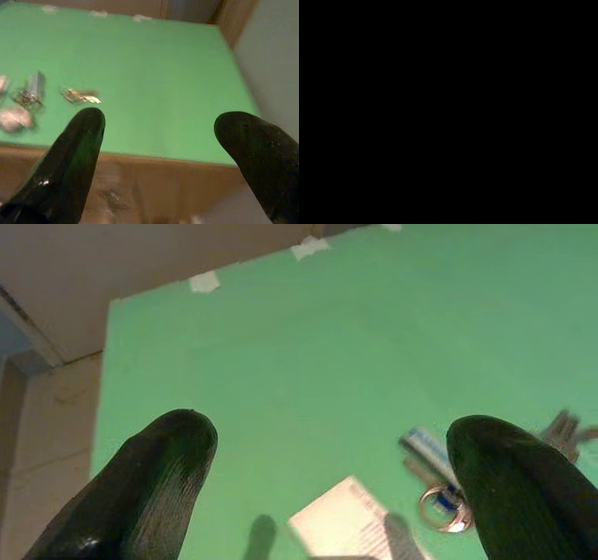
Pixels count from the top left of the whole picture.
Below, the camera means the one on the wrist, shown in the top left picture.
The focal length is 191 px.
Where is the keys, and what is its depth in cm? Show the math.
Location: (81, 95)
Edges: (63, 96), (97, 96)
Apparent size = 97 - 63 = 34 px
Physical size ~ 5.1 cm
Depth = focal length * physical size / apparent size = 191 * 5.1 / 34 = 28.6 cm
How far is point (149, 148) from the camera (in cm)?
25.4
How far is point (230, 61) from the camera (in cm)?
42.6
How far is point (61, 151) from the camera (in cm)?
6.3
